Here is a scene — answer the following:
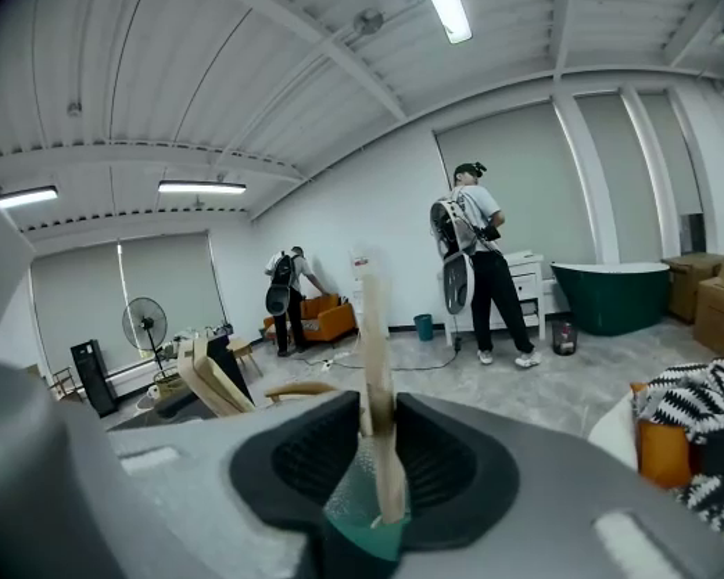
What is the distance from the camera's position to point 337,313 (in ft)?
10.35

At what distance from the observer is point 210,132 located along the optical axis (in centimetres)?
176.7

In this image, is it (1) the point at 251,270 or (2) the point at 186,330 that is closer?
(2) the point at 186,330

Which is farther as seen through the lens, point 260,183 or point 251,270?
point 251,270

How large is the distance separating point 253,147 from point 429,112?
2.37 m

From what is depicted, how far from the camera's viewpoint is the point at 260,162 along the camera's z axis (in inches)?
104.42

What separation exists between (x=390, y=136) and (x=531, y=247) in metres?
2.37

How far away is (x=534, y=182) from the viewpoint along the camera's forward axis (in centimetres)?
179.7

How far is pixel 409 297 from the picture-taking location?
281.0 centimetres

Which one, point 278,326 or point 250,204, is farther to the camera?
point 250,204

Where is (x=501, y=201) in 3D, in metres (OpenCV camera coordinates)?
(1.627, -1.049, 2.062)

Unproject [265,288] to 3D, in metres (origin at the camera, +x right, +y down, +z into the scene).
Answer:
(-2.212, -0.016, 4.623)

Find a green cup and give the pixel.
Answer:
(364, 525)

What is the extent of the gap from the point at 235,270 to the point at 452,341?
14.244ft

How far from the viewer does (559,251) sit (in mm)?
1788

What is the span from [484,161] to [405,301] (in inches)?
82.29

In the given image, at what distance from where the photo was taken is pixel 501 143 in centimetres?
189.6

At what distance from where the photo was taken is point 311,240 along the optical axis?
143.94 inches
